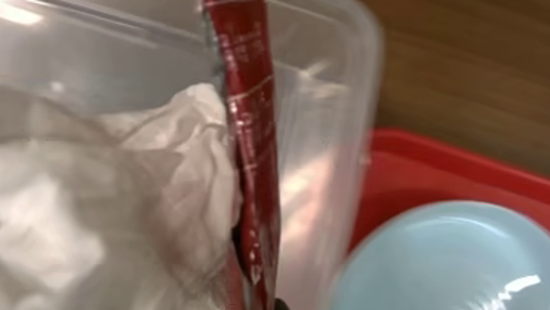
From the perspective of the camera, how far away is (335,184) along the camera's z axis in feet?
1.00

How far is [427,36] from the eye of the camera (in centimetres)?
33.3

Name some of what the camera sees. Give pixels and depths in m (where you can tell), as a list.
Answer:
- tub (349,49): 0.318 m
- tissue (46,226)
- wrapper (245,107)

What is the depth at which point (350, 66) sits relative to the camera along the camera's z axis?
317mm

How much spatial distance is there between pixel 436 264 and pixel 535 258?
0.225ft

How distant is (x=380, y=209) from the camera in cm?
31.8

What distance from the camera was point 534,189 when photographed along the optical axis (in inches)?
13.15

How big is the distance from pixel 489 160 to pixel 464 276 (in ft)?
0.26

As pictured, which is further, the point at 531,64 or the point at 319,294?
the point at 531,64

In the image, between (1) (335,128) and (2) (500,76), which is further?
(2) (500,76)

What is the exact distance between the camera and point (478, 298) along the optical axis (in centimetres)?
32.8

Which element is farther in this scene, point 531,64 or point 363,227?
point 531,64

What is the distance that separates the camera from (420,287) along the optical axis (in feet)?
1.05

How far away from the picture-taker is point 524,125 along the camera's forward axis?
1.134 ft

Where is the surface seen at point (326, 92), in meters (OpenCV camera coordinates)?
(0.033, -0.040, 0.313)

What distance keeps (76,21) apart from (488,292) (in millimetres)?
315

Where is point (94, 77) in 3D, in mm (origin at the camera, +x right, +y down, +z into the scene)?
(-109, -46, 281)

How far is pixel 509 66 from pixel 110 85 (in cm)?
26.9
